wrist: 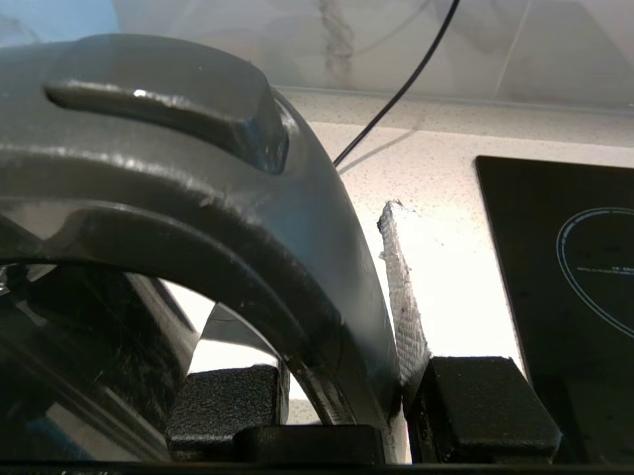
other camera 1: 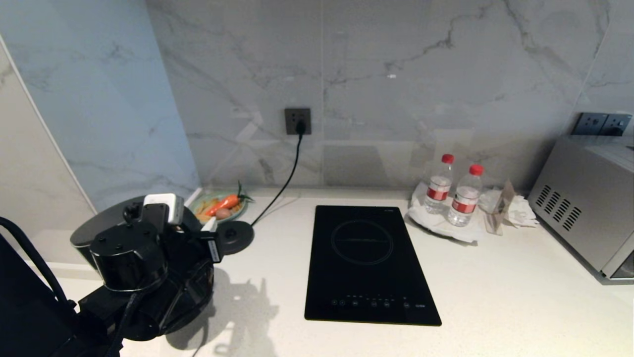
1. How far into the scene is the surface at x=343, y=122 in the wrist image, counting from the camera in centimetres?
It's 58.5 centimeters away.
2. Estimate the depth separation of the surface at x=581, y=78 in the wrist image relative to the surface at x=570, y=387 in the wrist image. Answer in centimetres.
By about 15.8 centimeters.
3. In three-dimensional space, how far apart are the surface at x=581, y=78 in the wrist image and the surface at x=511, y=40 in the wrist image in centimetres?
Estimated: 10.6 centimeters.
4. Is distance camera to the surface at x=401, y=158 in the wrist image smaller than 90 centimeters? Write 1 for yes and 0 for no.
1
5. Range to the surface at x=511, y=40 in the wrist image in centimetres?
50.8 centimeters.
